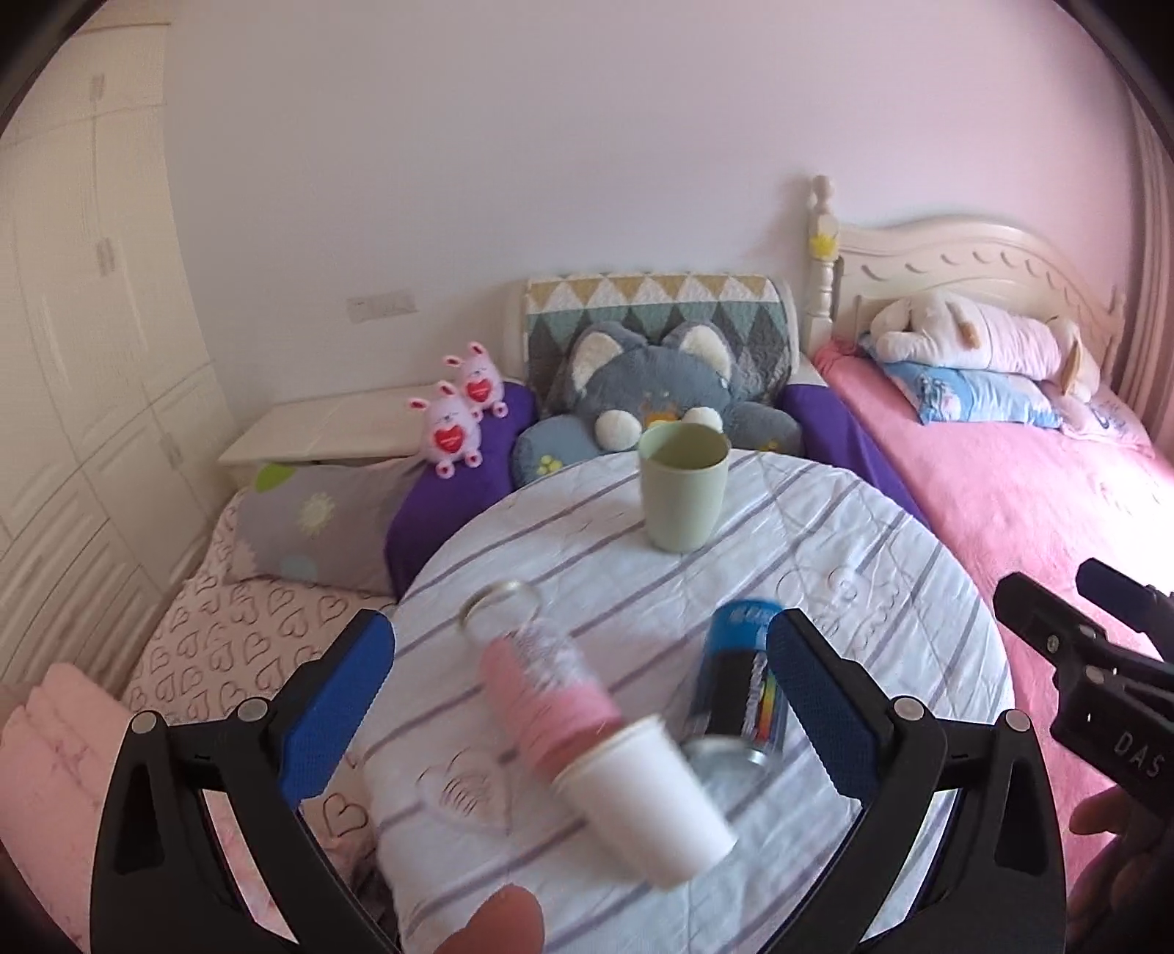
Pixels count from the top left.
1. Could you estimate the x, y, z coordinates of the grey plush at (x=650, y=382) relative to the camera? I'd like them in mm, and the axes are x right, y down, z forward.
158, -215, 950
